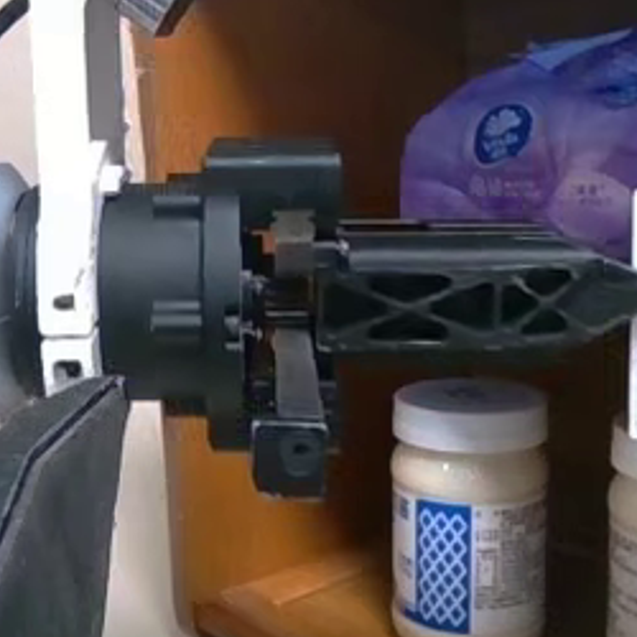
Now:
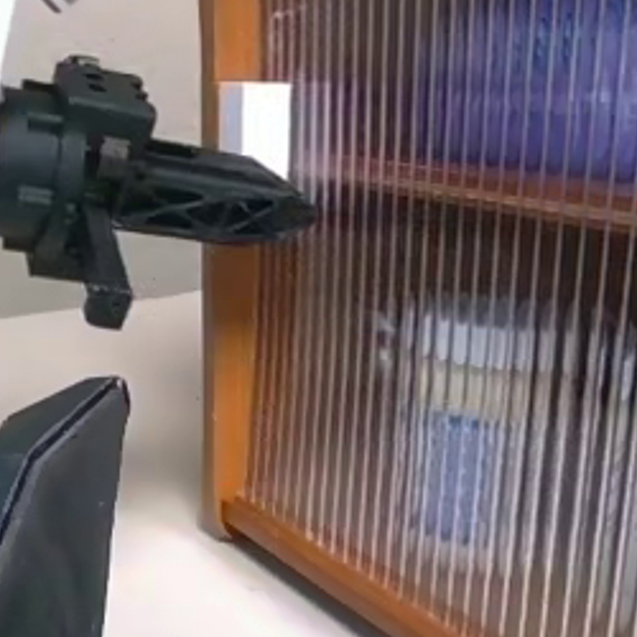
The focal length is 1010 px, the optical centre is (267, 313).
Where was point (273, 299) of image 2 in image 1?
hidden
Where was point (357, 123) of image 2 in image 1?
hidden
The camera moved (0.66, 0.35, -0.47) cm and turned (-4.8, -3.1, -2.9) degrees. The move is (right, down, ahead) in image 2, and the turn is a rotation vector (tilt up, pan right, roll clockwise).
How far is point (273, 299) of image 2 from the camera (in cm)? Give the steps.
In image 1: hidden, so can't triangulate
Depth by eye ≈ 35.2 cm
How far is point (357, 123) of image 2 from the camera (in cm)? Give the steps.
In image 1: hidden, so can't triangulate
Depth by eye ≈ 31.1 cm
